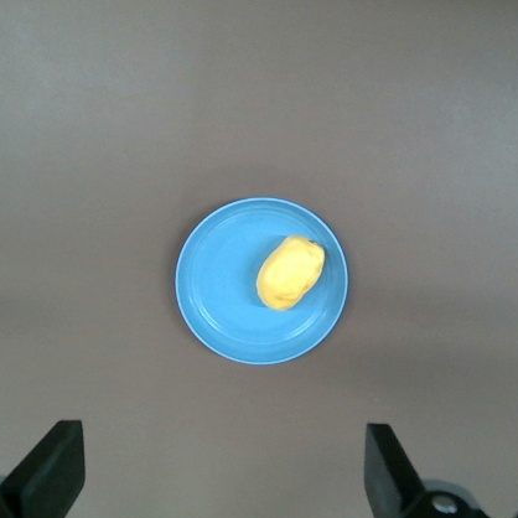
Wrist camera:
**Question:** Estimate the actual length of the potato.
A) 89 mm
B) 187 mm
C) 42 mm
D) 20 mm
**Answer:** A)

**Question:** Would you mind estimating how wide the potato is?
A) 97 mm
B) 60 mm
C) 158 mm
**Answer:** B)

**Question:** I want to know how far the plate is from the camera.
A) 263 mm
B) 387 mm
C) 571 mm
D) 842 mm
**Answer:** C)

